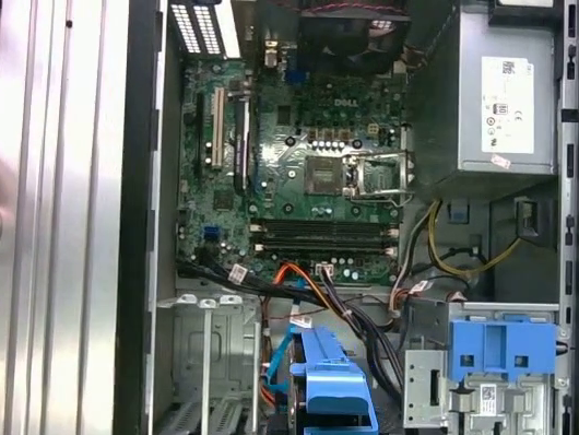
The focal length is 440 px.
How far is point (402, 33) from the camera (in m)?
0.370
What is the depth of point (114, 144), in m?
0.494
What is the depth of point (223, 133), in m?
0.471
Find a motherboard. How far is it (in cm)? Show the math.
Location: (295, 163)
Opposite edges: (180, 163), (408, 182)
Size in pixels = √((408 - 180)² + (182 - 163)²) = 229 px
Actual size ≈ 24.8 cm
Depth = focal length · actual size / size in pixels = 440 · 24.8 / 229 = 47.7 cm
